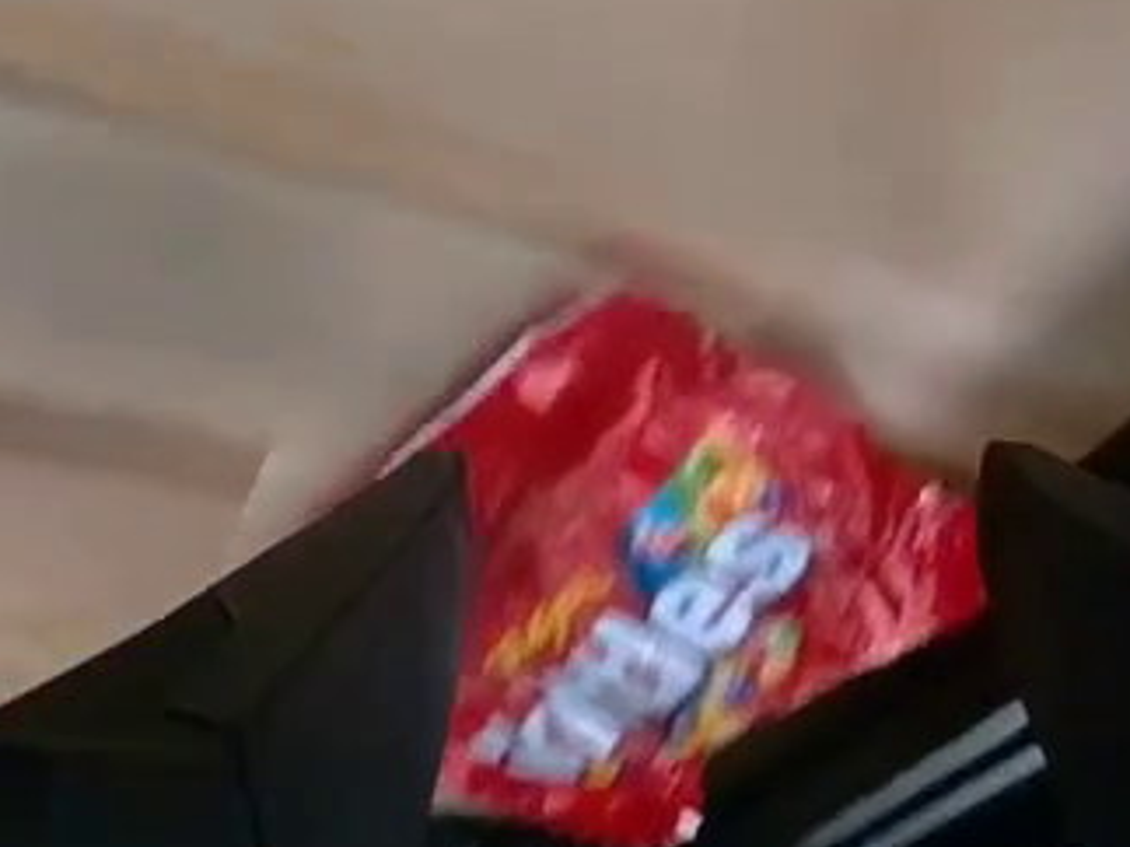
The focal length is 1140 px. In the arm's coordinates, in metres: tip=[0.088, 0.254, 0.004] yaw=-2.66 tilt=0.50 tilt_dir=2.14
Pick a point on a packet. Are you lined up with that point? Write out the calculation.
Packet: pixel (683, 586)
Spot straight below the gripper: (739, 458)
Error right in the image ≈ -0.006 m
Error up in the image ≈ -0.015 m
Image right, in the arm's axes = (cos(yaw), sin(yaw)) = (cos(-2.66), sin(-2.66)) = (-0.886, -0.463)
Image up, in the arm's axes = (-sin(yaw), cos(yaw)) = (0.463, -0.886)
Move = error right * image right + error up * image up = -0.006 * (-0.886, -0.463) + (-0.015) * (0.463, -0.886) = (-0.002, 0.016) m
Goal = tip + move = (0.088, 0.254) + (-0.002, 0.016) = (0.086, 0.270) m
Distance to move = sqrt((-0.002)^2 + 0.016^2) = 0.016 m
Lined up (within 0.02 m)? 0.016 < 0.02, so yes
